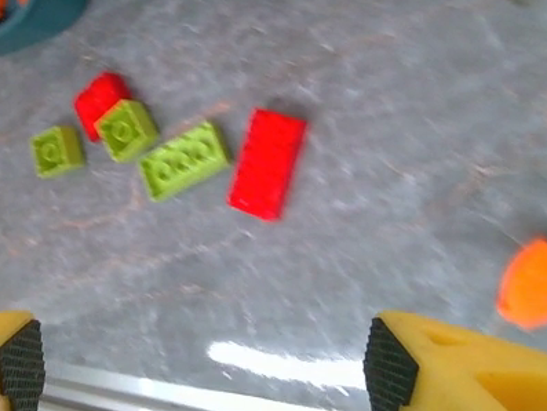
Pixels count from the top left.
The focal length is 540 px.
- In a left-to-right mirrored copy of this picture, which half holds the lime green brick @ (190,157): right or left?
= right
- Between the lime green brick @ (190,157) and the image centre, which has the smaller pixel x-coordinate, the centre or the object?
= the object
